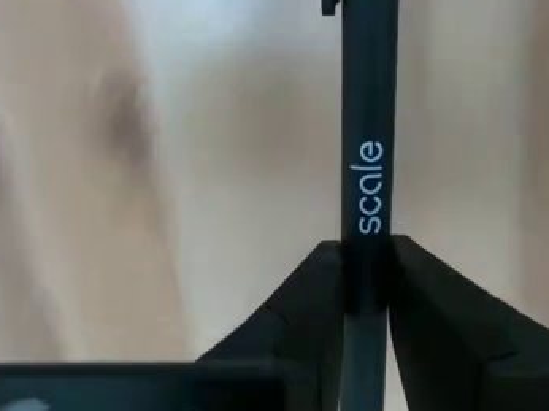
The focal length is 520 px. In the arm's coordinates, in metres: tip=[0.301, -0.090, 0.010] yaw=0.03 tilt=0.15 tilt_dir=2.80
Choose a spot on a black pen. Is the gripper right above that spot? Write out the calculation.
Black pen: at (370, 81)
Going straight down, the gripper lands at: (361, 262)
Gap right in the image ~ 0.001 m
Gap up in the image ~ 0.039 m
Image right, in the arm's axes = (cos(yaw), sin(yaw)) = (cos(0.03), sin(0.03)) = (1.000, 0.030)
Image up, in the arm's axes = (-sin(yaw), cos(yaw)) = (-0.030, 1.000)
Move = gap right * image right + gap up * image up = 0.001 * (1.000, 0.030) + 0.039 * (-0.030, 1.000) = (0.000, 0.039) m
New position = tip + move = (0.301, -0.090) + (0.000, 0.039) = (0.301, -0.051) m
Length of the move = sqrt(0.000**2 + 0.039**2) = 0.039 m
Lined up (within 0.02 m)? 0.039 >= 0.02, so no
